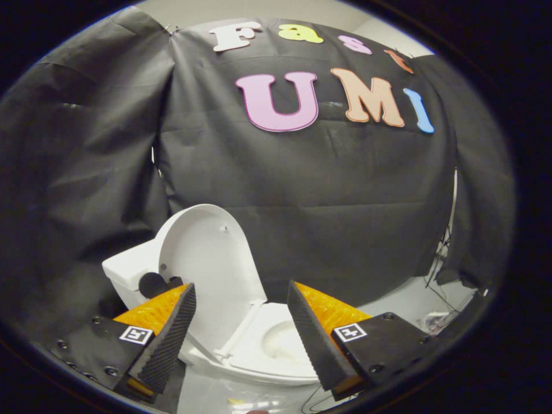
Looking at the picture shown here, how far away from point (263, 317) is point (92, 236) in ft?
1.745

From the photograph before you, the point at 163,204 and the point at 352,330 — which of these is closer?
the point at 352,330

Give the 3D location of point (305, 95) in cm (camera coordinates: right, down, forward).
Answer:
(12.9, -47.4, 58.0)

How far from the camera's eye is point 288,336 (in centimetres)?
42.7

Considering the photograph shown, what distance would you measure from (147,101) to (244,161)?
1.486 feet

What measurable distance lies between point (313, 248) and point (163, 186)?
2.096 ft

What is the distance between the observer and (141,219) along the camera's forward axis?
48.5 centimetres

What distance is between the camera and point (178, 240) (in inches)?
11.70

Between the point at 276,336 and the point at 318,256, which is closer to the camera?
the point at 276,336

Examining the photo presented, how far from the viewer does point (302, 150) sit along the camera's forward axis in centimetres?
64.3

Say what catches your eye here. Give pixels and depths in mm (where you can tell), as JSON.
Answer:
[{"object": "pale floor", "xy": [407, 302]}, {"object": "white tank", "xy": [129, 273]}, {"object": "white toilet", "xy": [269, 351], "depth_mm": 370}]

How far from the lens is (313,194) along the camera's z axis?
0.681 m

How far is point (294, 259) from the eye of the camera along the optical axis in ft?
2.423

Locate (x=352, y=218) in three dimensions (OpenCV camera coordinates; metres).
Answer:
(0.306, 0.050, 0.704)

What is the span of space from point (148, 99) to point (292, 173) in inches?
24.25

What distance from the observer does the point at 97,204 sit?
32.3 cm

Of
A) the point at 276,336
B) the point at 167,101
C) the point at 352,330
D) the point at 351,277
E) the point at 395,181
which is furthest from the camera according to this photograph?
the point at 351,277

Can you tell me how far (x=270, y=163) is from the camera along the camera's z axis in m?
0.653
